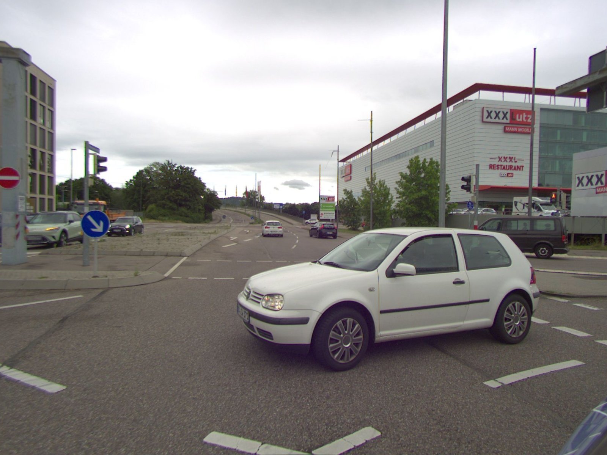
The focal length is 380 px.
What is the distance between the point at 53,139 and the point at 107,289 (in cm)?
6847

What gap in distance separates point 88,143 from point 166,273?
4.50 m

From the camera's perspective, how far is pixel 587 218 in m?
30.0

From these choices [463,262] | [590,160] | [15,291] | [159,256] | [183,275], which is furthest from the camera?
[590,160]

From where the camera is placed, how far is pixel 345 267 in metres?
4.30

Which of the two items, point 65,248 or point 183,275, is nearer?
point 183,275

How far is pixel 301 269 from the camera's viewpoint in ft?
14.9

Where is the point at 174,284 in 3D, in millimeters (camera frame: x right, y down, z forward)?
(-2843, 1218, 8302)

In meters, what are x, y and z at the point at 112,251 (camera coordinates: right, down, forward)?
(-7.19, 0.87, 14.13)

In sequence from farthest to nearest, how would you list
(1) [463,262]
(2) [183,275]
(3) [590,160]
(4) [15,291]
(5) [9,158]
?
(5) [9,158]
(3) [590,160]
(2) [183,275]
(4) [15,291]
(1) [463,262]

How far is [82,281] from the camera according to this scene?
307 inches

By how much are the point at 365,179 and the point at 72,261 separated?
1662 inches

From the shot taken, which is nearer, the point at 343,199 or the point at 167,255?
the point at 167,255

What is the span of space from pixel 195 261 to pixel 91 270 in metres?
3.52

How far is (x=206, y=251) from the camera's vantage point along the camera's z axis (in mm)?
16488

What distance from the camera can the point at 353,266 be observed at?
168 inches

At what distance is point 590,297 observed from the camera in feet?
26.8

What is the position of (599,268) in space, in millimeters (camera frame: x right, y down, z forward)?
(10230, 1351, 13088)

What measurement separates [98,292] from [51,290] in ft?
2.80

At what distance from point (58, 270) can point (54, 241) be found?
898 cm

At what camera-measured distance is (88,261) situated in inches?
452

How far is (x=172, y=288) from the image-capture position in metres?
7.90

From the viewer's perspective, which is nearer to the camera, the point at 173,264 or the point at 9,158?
the point at 173,264
